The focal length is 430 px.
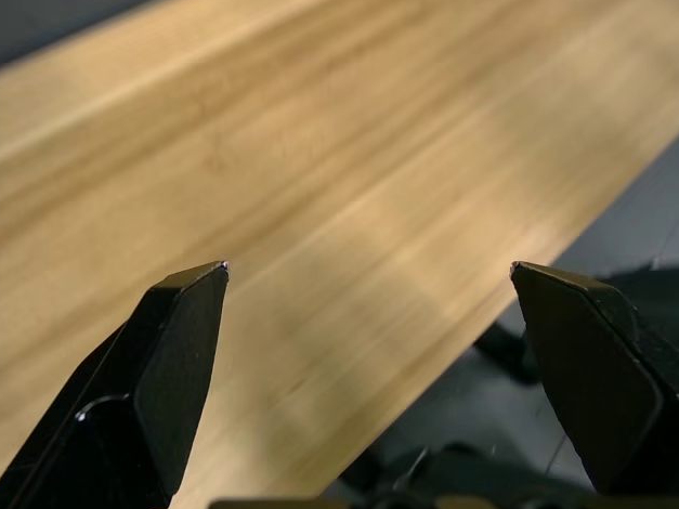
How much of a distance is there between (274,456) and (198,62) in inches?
9.35

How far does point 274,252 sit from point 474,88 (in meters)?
0.17

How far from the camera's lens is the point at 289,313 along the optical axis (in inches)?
8.30

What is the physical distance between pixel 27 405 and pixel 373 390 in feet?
0.51

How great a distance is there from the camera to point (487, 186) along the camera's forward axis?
0.25 meters

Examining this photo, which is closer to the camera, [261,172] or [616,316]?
[616,316]

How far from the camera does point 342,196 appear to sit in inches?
9.51

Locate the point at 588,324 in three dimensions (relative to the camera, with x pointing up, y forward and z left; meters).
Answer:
(-0.013, 0.076, -0.045)

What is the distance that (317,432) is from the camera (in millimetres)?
191

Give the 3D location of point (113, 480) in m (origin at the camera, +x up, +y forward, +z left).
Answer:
(-0.033, 0.062, 0.033)

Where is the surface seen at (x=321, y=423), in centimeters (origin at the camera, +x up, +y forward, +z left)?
(-7.7, 19.2, 0.8)

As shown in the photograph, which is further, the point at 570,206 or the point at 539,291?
the point at 570,206

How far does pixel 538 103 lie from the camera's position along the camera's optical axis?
28.1cm

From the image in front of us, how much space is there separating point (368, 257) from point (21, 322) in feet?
0.56

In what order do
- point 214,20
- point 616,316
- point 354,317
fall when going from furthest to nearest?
point 214,20 → point 354,317 → point 616,316

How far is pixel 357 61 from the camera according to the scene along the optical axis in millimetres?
284

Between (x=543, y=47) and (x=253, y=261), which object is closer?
(x=253, y=261)

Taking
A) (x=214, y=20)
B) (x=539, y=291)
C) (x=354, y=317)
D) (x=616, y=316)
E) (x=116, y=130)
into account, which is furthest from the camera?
(x=214, y=20)

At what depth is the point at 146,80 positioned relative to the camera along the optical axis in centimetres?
26.2

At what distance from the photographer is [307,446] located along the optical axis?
7.39 inches

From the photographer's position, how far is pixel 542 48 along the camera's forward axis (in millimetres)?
302

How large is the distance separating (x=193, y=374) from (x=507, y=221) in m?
0.21

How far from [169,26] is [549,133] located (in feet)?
0.85
